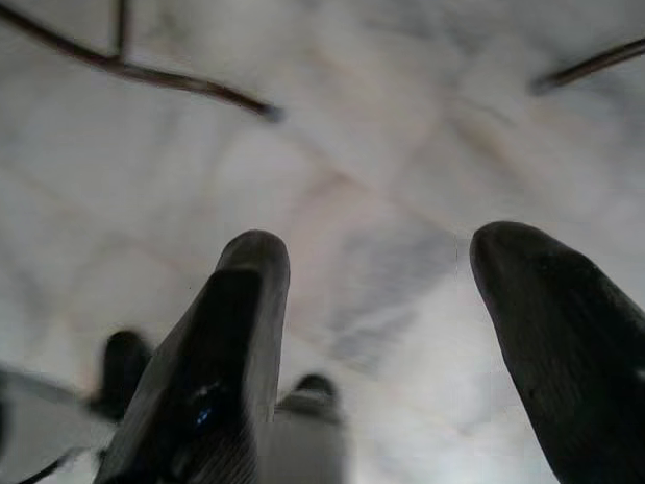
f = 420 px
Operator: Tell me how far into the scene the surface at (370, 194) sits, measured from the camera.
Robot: The surface at (370, 194) sits about 66.5 centimetres away.
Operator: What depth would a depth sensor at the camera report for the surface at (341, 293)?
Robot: Approximately 62.7 centimetres.
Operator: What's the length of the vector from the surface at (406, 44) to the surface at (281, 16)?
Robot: About 23.9 centimetres, straight-line.
